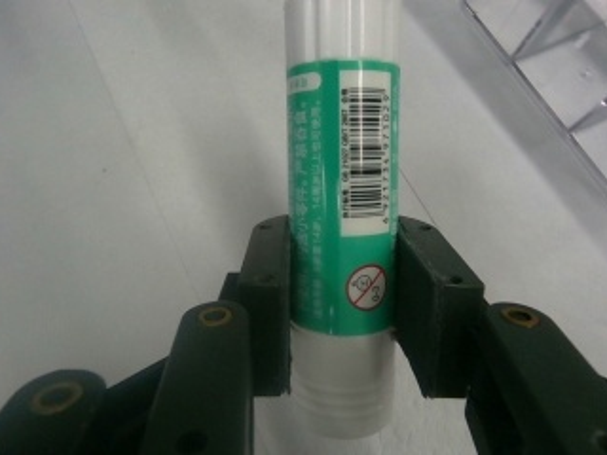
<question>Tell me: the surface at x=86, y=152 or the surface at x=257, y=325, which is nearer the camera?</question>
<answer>The surface at x=257, y=325.</answer>
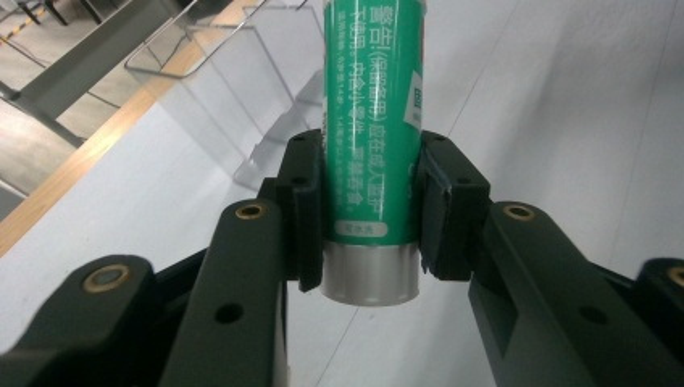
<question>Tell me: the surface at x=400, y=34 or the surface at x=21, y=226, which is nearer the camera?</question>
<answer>The surface at x=400, y=34.</answer>
